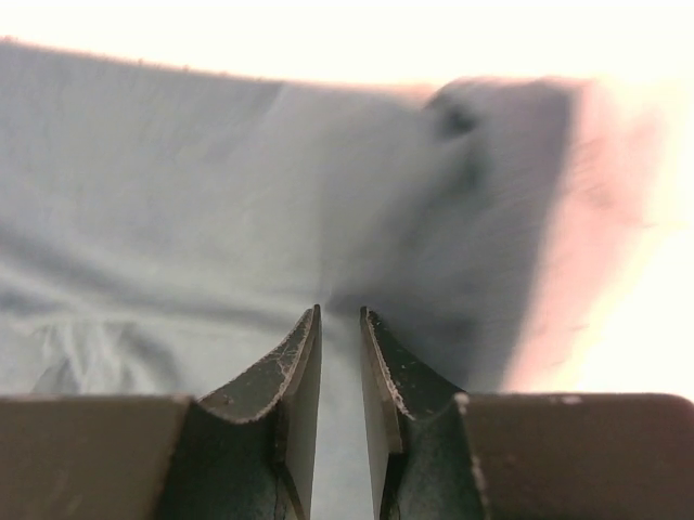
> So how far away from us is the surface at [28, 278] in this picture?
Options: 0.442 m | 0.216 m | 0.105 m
0.216 m
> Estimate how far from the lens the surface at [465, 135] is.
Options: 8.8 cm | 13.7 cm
13.7 cm
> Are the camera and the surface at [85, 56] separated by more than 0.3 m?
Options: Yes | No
No
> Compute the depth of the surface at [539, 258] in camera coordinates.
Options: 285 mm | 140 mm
140 mm
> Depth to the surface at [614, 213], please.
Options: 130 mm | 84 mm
130 mm
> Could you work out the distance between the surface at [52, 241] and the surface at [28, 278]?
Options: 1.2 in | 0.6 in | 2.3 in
1.2 in
